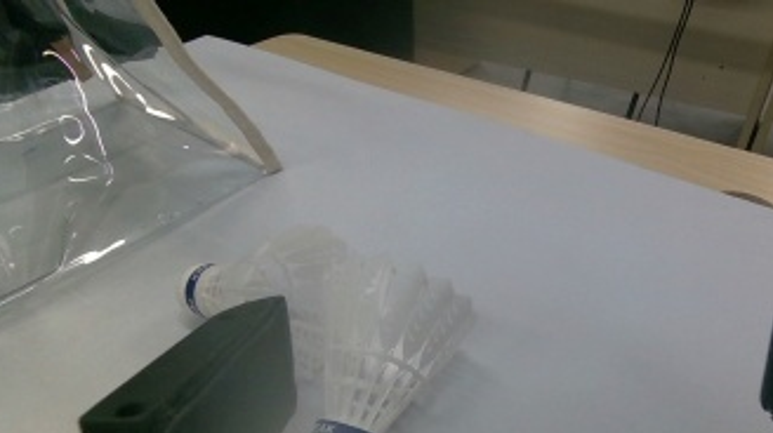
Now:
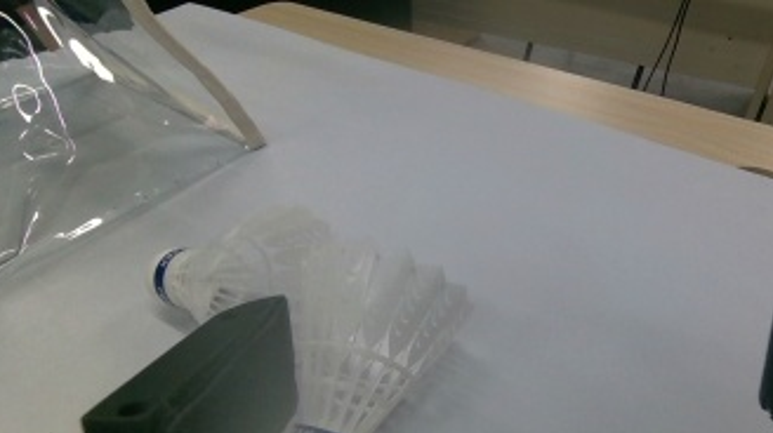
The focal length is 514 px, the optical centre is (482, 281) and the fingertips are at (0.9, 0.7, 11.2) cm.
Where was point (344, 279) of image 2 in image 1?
[364, 290]
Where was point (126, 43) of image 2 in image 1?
[156, 74]
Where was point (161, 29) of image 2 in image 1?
[190, 60]
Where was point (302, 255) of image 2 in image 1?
[324, 269]
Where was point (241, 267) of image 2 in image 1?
[263, 281]
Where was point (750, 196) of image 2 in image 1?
[735, 220]
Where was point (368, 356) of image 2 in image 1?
[384, 359]
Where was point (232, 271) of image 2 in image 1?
[256, 285]
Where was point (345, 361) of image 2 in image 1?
[363, 363]
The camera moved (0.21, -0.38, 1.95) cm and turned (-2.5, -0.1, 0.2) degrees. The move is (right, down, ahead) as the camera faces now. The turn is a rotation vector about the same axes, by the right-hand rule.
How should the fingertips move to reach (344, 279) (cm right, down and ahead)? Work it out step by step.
In image 1: (364, 290)
Lens distortion: small
With the camera's turn undone = (364, 290) rotated by (2.5, 0.1, -0.2) degrees = (365, 268)
Shift in x = 365 - 344 = 21 px
Pixels from centre = 365 - 482 = -117 px
Depth = (focal length × move right - pixels from centre × move ahead) / shift = (514 × 0.21 - (-117) × 1.95) / 21 = (107.94 - (-228.15)) / 21 = 336.09 / 21 = 16.0 cm
Right of the camera = (x - centre x) × depth / focal length = (344 - 482) × 16.0 / 514 = -4.3 cm
Down from the camera = (y - centre y) × depth / focal length = (279 - 281) × 16.0 / 514 = -0.1 cm
From the fingertips = (right, down, depth) - fingertips = (-4.3, -0.1, 16.0) - (0.9, 0.7, 11.2) = (-5.2, -0.8, 4.8) cm
Would the fingertips close on that exact spot? no
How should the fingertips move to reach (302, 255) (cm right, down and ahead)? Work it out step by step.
In image 1: (324, 269)
Lens distortion: small
With the camera's turn undone = (324, 269) rotated by (2.5, 0.1, -0.2) degrees = (325, 247)
Shift in x = 325 - 302 = 23 px
Pixels from centre = 325 - 482 = -157 px
Depth = (focal length × move right - pixels from centre × move ahead) / shift = (514 × 0.21 - (-157) × 1.95) / 23 = (107.94 - (-306.15)) / 23 = 414.09 / 23 = 18.0 cm
Right of the camera = (x - centre x) × depth / focal length = (302 - 482) × 18.0 / 514 = -6.3 cm
Down from the camera = (y - centre y) × depth / focal length = (255 - 281) × 18.0 / 514 = -0.9 cm
From the fingertips = (right, down, depth) - fingertips = (-6.3, -0.9, 18.0) - (0.9, 0.7, 11.2) = (-7.2, -1.6, 6.8) cm
Would the fingertips close on that exact spot? no
